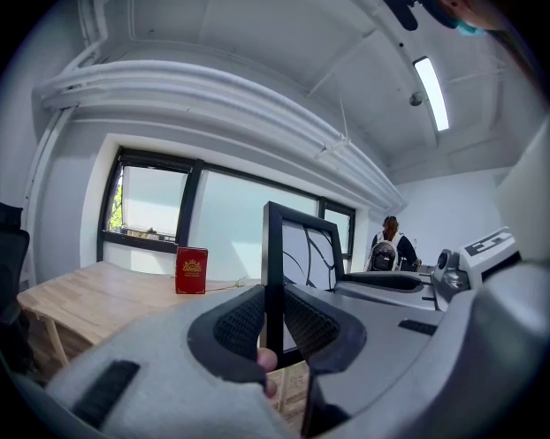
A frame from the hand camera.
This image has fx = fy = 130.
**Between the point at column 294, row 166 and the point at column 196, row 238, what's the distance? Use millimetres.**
1260 mm

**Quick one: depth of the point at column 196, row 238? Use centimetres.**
121.8 cm

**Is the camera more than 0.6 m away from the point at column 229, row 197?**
yes

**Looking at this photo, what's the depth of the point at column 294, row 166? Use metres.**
1.369 m

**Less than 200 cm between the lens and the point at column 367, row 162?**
yes

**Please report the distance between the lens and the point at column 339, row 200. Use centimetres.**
190.2 cm

